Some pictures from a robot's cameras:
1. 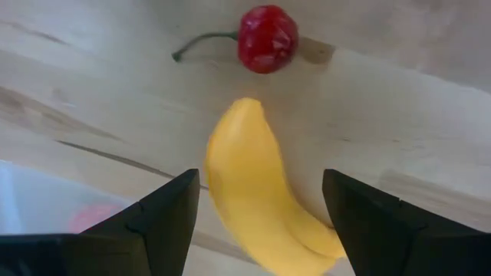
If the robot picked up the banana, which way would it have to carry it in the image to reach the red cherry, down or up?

Up.

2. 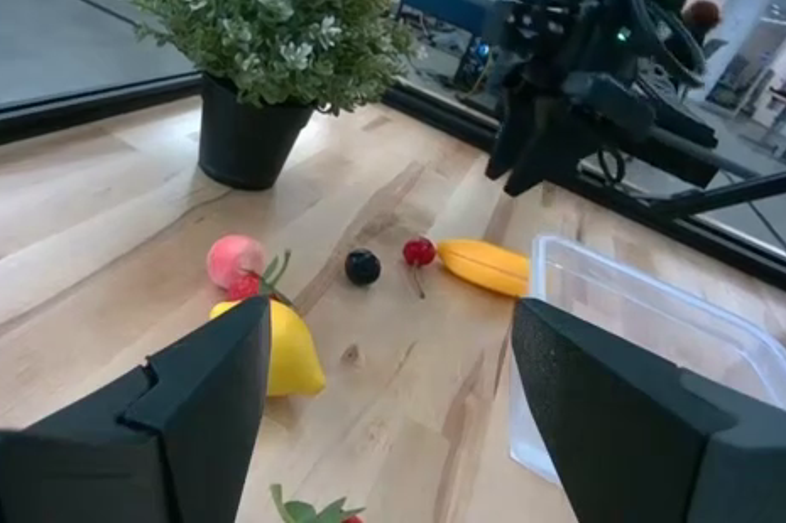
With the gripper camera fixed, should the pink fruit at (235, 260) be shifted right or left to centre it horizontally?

Right.

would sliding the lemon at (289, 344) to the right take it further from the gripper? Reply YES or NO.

NO.

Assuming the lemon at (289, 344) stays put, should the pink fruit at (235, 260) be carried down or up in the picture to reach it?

Down.

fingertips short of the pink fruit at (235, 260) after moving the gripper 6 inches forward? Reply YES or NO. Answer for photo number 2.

YES.

